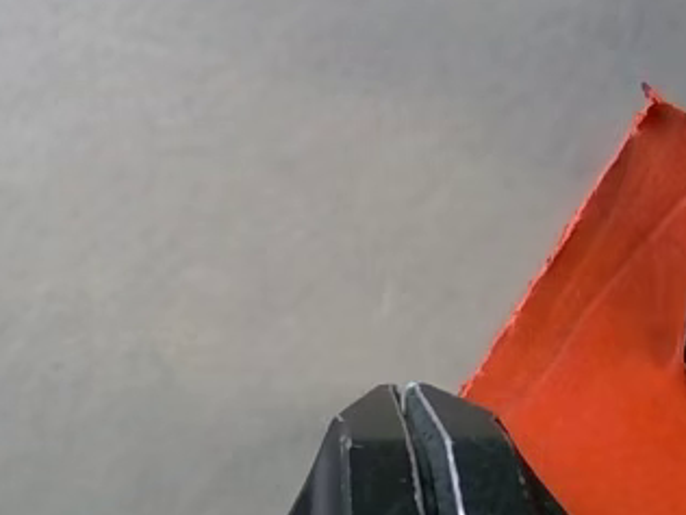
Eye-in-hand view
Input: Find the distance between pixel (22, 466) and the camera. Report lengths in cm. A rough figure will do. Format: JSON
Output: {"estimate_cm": 10}
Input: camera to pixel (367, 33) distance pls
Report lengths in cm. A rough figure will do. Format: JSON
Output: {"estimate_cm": 14}
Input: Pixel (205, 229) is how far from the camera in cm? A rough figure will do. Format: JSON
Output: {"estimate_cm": 12}
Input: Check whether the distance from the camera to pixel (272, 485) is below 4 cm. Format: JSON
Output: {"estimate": false}
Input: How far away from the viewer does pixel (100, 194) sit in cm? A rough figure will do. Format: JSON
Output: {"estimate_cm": 12}
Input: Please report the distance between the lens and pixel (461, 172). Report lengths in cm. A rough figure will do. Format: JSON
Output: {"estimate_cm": 12}
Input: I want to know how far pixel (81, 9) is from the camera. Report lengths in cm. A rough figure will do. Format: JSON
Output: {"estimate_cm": 14}
